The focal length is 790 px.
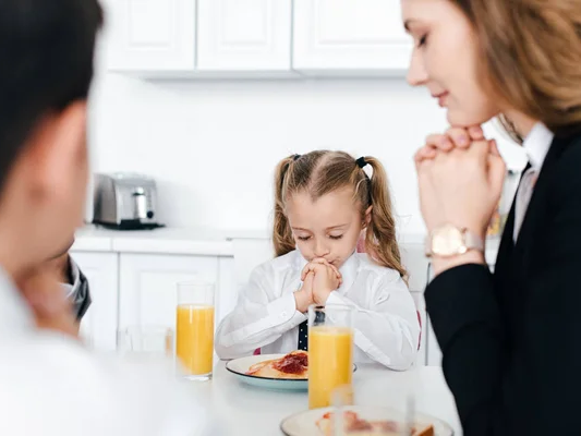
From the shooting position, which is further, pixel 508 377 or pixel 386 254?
pixel 386 254

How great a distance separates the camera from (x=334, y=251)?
208cm

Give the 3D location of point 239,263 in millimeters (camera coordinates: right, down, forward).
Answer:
(-178, 157, 2756)

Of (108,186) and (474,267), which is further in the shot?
(108,186)

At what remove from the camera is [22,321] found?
1.65 feet

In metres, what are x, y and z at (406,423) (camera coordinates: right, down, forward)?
(0.13, 0.24, 0.92)

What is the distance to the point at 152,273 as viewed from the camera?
299 centimetres

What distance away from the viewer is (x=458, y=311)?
0.95m

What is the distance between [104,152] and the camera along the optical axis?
11.9ft

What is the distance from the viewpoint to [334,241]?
2.09 m

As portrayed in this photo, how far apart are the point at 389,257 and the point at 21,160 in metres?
1.76

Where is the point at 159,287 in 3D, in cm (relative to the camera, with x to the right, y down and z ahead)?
(-49, 26, 300)

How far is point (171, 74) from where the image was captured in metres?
3.34

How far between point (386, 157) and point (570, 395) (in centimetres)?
253

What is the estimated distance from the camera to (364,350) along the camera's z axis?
1.73 meters

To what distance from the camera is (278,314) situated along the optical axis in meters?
1.91

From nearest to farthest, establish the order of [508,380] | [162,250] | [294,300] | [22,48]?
[22,48] < [508,380] < [294,300] < [162,250]

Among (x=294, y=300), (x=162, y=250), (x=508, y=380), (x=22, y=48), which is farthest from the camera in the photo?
(x=162, y=250)

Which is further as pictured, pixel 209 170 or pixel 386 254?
pixel 209 170

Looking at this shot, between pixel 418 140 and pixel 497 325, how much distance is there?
2411mm

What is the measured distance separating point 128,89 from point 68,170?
3149mm

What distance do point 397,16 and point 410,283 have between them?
1.03 meters

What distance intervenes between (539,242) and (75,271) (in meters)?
0.79
